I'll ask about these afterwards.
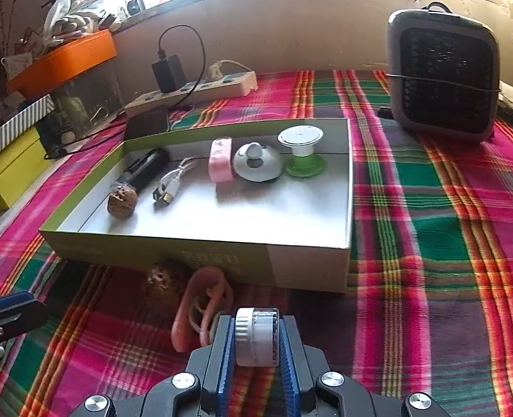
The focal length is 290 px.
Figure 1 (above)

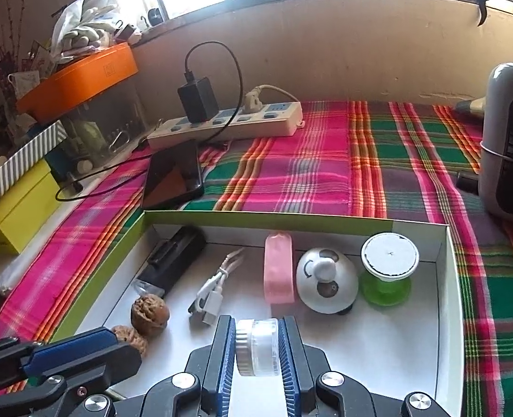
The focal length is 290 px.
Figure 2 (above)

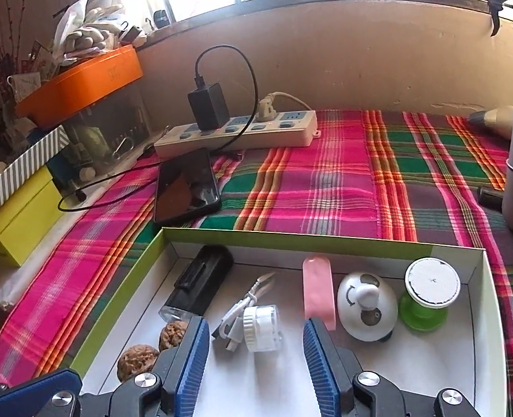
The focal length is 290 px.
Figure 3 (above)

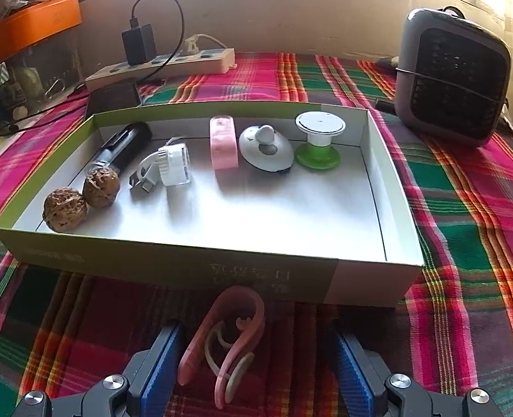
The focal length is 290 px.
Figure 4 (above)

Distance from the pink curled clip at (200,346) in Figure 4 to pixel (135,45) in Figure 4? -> About 46.7 centimetres
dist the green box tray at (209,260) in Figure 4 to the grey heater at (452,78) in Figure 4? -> About 26.8 centimetres
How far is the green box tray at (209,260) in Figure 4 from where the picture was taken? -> About 11.3 centimetres
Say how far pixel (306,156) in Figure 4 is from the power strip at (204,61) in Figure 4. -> About 27.7 centimetres
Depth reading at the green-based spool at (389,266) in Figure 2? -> About 14.4 centimetres
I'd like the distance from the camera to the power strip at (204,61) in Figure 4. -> About 38.5 centimetres
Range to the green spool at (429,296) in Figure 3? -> About 12.9 centimetres
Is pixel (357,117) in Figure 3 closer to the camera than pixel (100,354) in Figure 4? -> No
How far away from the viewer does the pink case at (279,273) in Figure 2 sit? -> About 17.1 centimetres
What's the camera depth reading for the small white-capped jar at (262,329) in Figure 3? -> About 14.8 centimetres
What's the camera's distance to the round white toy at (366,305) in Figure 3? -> About 14.8 centimetres
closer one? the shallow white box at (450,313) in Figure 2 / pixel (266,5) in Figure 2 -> The shallow white box at (450,313) in Figure 2
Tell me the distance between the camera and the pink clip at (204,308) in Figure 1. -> About 13.9 centimetres
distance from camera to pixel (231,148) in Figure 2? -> About 39.0 centimetres
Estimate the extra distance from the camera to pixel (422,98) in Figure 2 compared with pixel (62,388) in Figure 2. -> About 35.0 centimetres
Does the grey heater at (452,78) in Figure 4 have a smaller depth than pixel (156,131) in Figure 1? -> Yes
